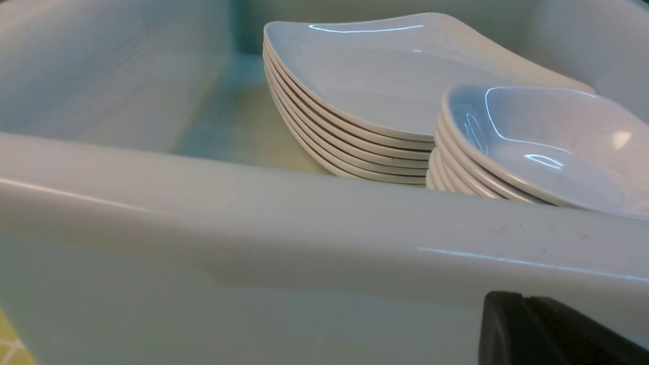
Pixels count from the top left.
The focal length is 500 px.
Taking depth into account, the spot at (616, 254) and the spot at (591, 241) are 0.6 cm apart.
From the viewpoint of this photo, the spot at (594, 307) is 12.1 cm away.
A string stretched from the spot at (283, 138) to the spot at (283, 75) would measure 7.7 cm.
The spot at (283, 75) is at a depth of 37.2 cm.
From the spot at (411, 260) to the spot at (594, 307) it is 4.6 cm.
